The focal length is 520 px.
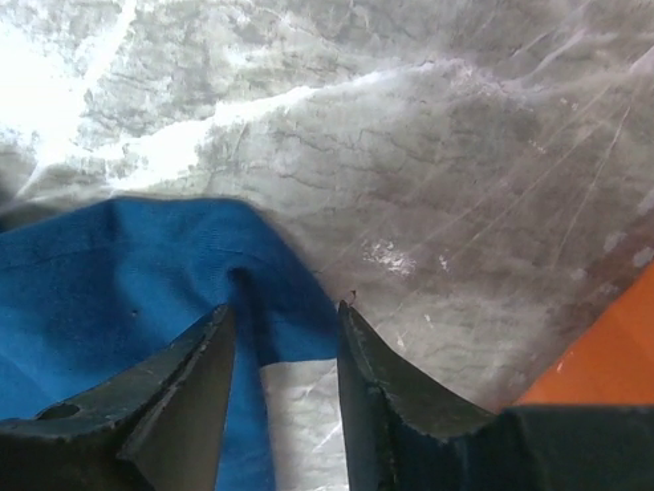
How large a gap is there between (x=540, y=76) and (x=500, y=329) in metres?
0.091

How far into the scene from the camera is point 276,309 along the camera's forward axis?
6.26 inches

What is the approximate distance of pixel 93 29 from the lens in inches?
4.90

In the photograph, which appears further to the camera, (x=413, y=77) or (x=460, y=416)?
(x=413, y=77)

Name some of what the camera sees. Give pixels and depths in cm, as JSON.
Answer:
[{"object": "cloth", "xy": [66, 295], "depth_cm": 13.6}]

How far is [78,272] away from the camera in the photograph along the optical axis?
0.453ft

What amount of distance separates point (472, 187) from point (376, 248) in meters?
0.035

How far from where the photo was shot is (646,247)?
18.4 centimetres

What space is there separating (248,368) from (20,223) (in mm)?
80

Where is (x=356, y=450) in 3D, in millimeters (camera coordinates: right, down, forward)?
(5, 39, 98)

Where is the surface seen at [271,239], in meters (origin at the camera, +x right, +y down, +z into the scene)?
(-0.017, -0.002, 0.154)

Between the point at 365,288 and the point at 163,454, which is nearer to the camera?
the point at 163,454

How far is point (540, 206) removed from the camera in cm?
16.8

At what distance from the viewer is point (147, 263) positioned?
0.153m

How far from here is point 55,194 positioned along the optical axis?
144 millimetres

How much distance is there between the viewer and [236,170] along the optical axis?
0.148 metres

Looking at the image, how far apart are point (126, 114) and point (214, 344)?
0.066 metres

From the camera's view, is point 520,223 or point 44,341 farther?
point 520,223
